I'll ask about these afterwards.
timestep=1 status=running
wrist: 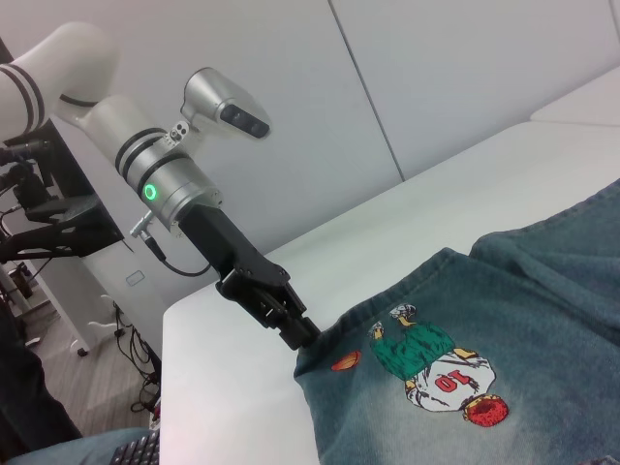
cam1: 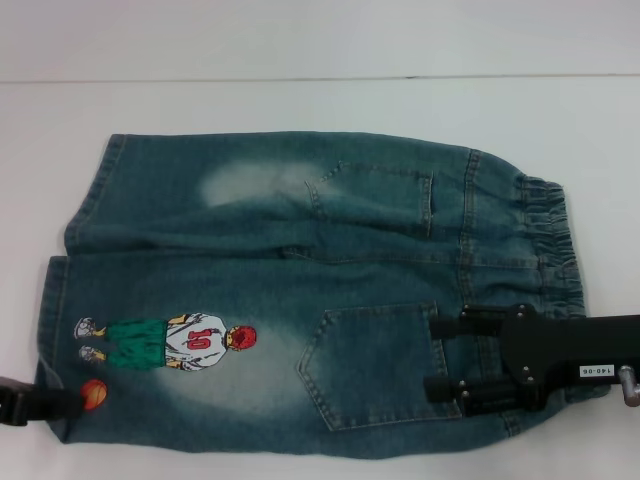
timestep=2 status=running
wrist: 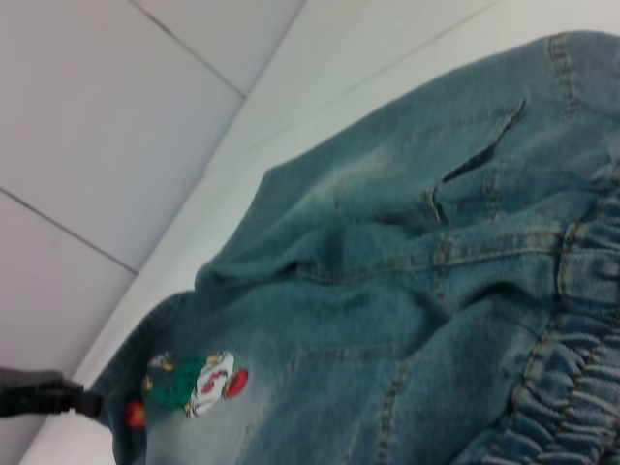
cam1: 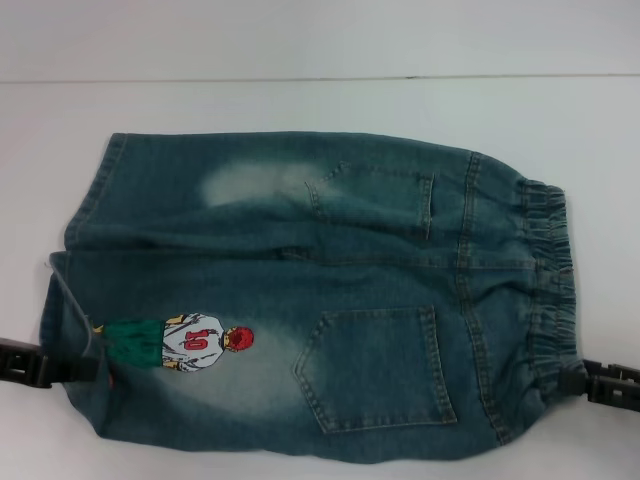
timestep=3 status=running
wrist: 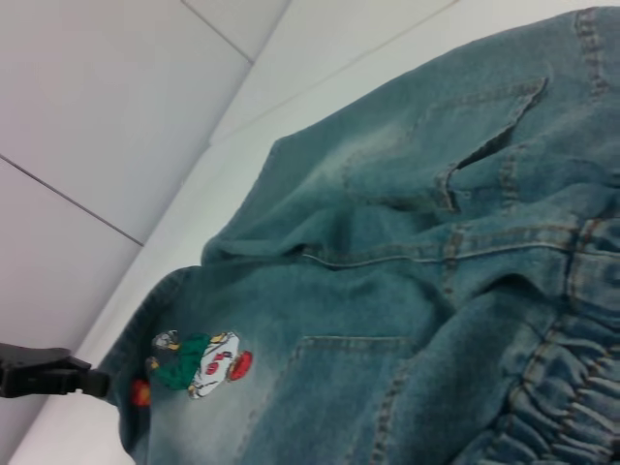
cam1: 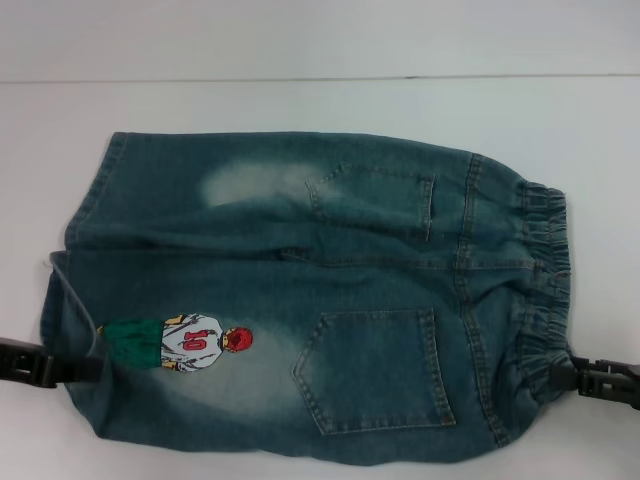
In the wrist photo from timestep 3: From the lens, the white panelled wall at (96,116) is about 910 mm away.
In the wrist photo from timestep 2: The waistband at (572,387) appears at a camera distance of 211 mm.
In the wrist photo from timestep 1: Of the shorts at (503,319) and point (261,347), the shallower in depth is the shorts at (503,319).
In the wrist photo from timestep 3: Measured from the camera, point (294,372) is 376 mm away.
